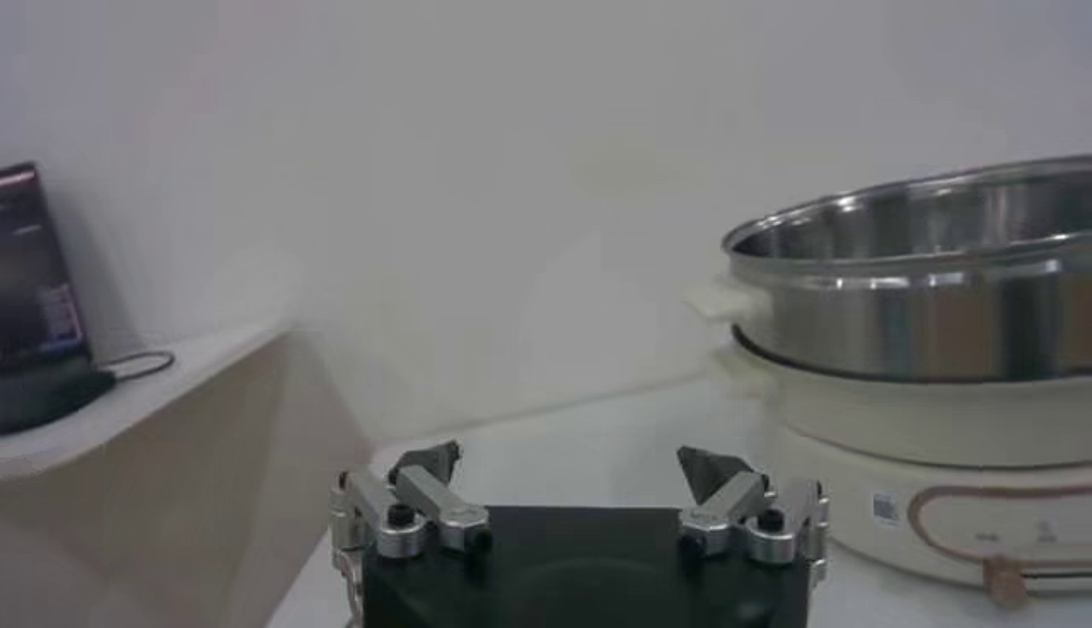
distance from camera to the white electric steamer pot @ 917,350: 31 centimetres.
